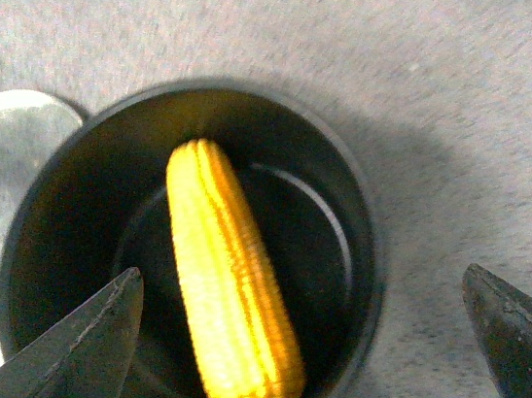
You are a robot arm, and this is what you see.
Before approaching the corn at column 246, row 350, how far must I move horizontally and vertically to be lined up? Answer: Left by 19 mm, then down by 81 mm.
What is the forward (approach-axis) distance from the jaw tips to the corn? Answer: 39 mm.
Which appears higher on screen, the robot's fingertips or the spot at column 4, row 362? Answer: The robot's fingertips.
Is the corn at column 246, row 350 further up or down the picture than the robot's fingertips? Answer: Down.
